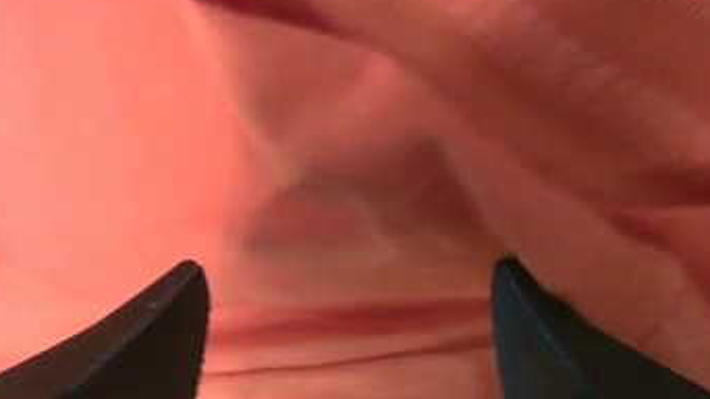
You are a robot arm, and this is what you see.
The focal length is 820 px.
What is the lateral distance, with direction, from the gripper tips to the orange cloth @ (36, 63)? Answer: Left: 6.4 centimeters.
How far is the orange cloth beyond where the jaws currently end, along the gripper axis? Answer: 4.5 centimeters.
